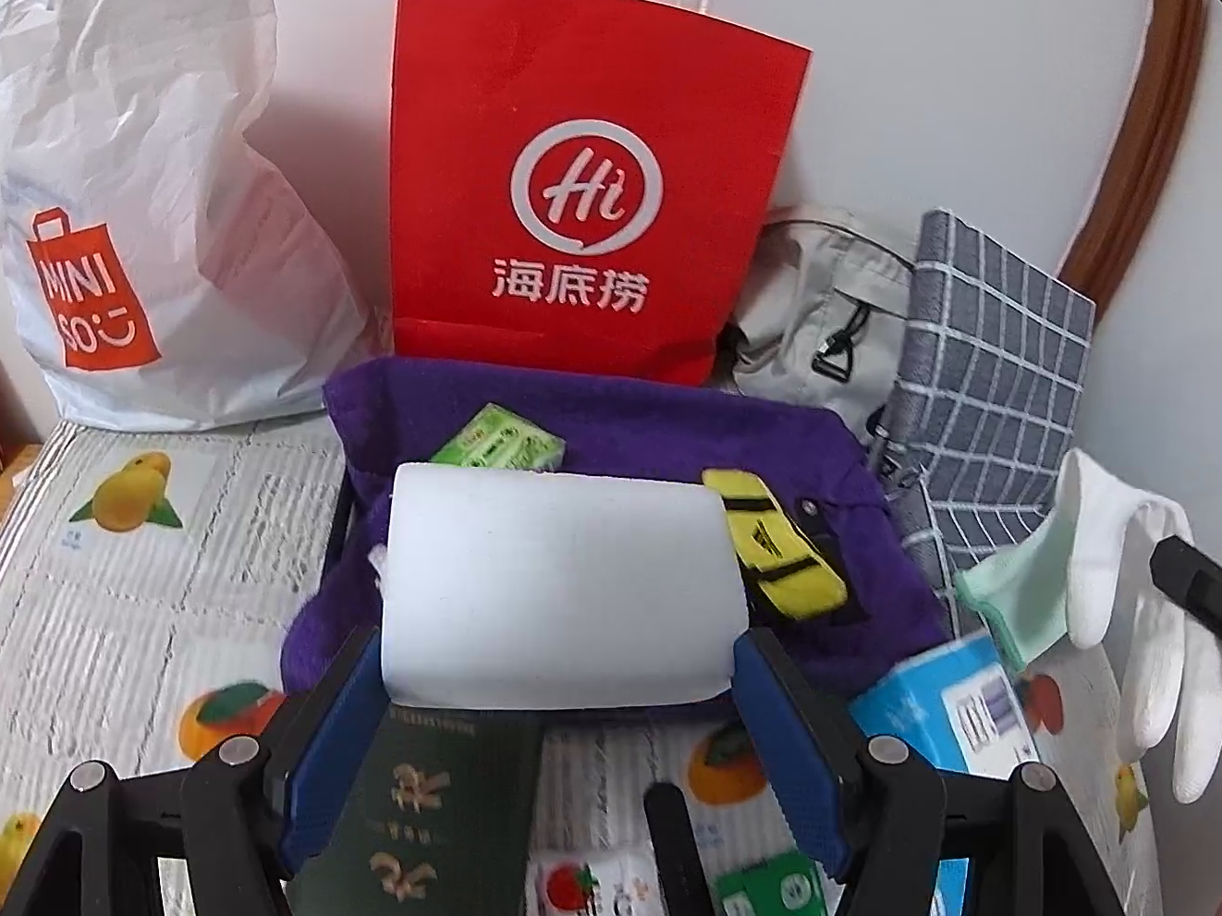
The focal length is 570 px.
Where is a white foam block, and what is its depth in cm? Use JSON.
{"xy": [527, 590], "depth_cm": 11.3}
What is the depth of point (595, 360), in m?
0.379
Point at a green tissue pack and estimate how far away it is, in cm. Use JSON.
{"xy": [496, 440], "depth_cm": 31.4}
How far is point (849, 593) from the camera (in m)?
0.321
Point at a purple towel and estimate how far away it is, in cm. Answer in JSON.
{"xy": [394, 410], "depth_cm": 33.9}
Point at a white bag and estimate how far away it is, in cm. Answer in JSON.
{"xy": [178, 294], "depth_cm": 22.2}
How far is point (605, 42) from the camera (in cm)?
22.5
